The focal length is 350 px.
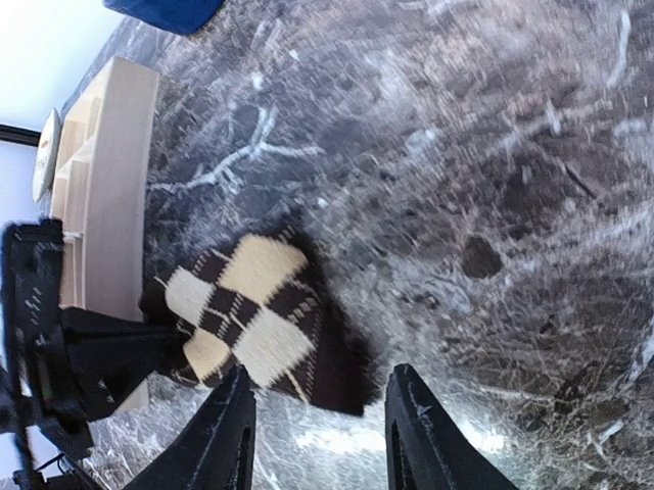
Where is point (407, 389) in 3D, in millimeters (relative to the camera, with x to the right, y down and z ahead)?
(18, 28, 63)

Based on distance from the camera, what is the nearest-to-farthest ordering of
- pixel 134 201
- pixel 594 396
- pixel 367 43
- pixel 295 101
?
pixel 594 396 → pixel 367 43 → pixel 295 101 → pixel 134 201

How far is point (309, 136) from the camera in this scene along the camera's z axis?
6.92 inches

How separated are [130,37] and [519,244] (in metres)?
0.505

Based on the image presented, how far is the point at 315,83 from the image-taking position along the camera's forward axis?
176mm

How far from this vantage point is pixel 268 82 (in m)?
0.198

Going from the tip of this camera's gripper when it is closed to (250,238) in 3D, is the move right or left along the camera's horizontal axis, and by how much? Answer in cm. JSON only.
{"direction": "left", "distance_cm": 3.3}

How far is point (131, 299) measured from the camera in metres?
0.261

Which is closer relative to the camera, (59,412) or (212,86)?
(59,412)

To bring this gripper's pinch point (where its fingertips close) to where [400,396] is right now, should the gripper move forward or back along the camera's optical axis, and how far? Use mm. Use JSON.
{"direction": "back", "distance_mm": 17}

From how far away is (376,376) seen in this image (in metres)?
0.145

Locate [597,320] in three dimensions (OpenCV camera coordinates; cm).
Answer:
(10.0, 2.6, 9.5)

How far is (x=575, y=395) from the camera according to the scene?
0.096m

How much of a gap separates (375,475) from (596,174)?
159 millimetres

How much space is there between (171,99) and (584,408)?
13.43 inches

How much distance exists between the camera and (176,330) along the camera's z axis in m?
0.212

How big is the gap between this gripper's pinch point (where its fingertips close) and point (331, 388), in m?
0.067

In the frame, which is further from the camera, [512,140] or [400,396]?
[512,140]

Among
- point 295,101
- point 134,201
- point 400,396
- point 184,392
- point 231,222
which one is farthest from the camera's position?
point 134,201

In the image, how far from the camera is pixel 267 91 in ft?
0.647

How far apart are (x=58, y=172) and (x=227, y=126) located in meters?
0.249

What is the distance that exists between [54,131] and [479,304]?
713mm

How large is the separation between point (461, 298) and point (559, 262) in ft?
0.133

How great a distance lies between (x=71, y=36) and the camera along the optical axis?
430 mm

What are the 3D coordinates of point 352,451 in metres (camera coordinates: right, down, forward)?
(0.017, 0.099, 0.148)

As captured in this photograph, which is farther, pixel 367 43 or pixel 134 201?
pixel 134 201

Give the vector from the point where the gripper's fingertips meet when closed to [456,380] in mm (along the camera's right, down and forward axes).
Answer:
(54, 23, 44)
